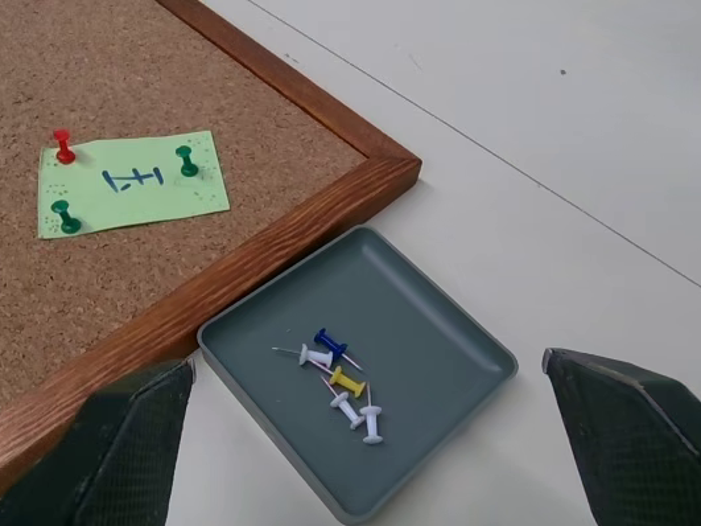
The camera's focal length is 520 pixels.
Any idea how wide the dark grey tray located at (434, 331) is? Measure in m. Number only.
0.091
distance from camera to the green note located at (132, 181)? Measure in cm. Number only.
22.6
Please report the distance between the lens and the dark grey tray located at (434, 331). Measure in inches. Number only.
8.7
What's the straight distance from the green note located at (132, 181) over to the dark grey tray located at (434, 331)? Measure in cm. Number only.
14.6
